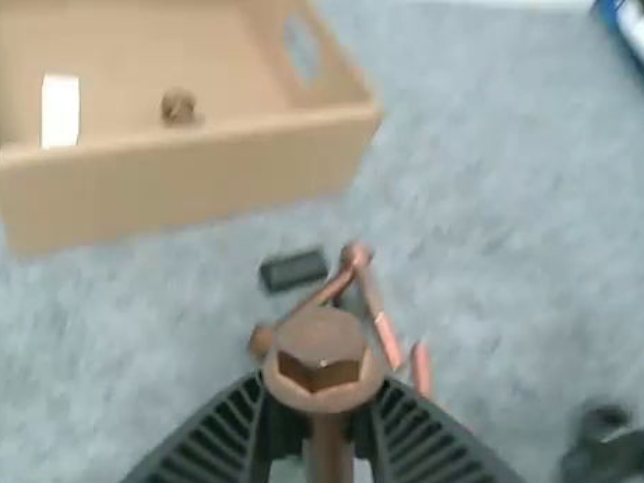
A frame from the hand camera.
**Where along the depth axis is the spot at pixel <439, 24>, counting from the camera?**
It's roughly 55.1 centimeters from the lens.

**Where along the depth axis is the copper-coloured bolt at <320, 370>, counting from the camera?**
It's roughly 11.2 centimeters from the lens.

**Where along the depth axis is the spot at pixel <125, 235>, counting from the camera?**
It's roughly 33.0 centimeters from the lens.

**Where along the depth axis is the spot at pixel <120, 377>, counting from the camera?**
It's roughly 28.9 centimeters from the lens.

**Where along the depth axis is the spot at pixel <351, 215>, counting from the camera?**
It's roughly 38.9 centimeters from the lens.

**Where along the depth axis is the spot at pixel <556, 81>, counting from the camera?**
It's roughly 55.6 centimeters from the lens.

